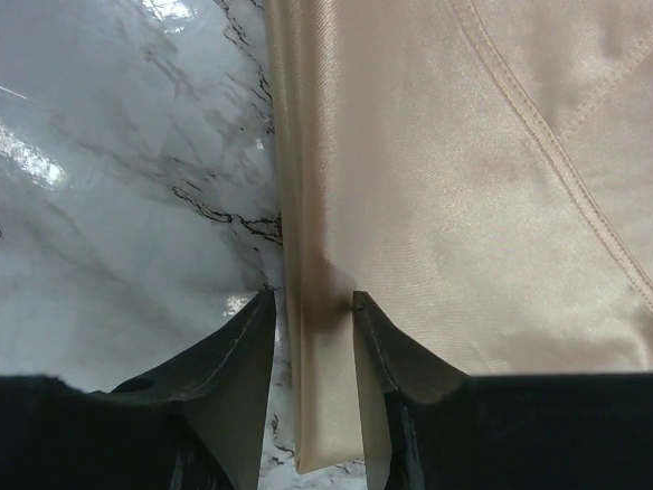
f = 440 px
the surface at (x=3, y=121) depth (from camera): 11.8cm
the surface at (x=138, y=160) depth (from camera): 13.2cm
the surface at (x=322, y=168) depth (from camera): 14.4cm
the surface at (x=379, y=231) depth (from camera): 16.2cm
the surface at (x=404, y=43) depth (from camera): 13.9cm
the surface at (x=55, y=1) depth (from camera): 11.2cm
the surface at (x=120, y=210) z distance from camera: 13.5cm
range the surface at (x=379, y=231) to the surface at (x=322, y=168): 3.4cm
